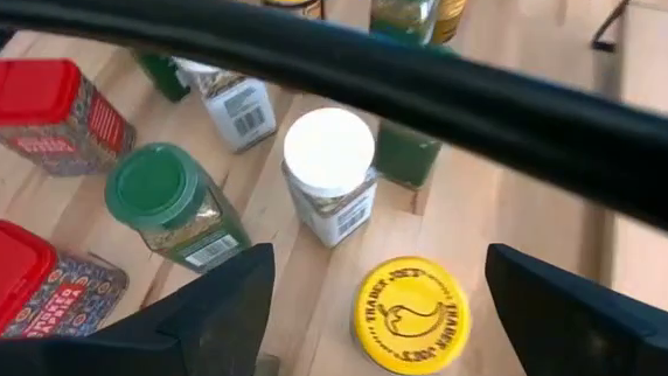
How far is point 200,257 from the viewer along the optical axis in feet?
0.765

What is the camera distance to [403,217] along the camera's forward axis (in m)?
0.286

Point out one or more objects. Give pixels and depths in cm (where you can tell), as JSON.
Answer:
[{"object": "yellow-lidded jar", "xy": [411, 313]}, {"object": "white-lidded jar", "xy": [329, 159], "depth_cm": 18.5}]

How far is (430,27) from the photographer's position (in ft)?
0.892

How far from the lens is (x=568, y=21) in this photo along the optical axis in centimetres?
35.9

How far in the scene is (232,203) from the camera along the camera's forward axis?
29.4cm

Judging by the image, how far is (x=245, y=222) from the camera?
0.288 meters

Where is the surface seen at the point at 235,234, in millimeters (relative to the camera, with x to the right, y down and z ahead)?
(-62, 29, 237)

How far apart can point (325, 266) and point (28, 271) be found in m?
0.170

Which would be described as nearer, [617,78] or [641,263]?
[641,263]

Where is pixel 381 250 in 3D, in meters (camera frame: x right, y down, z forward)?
(0.035, 0.046, 0.277)

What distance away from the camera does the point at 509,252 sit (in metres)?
0.095

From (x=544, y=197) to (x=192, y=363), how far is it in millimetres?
297

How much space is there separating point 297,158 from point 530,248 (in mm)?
196

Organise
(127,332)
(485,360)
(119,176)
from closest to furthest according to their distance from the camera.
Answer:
(127,332) → (119,176) → (485,360)

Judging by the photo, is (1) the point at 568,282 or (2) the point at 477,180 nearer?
(1) the point at 568,282

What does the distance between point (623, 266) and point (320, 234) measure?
19.0cm

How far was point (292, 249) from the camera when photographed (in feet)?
0.915
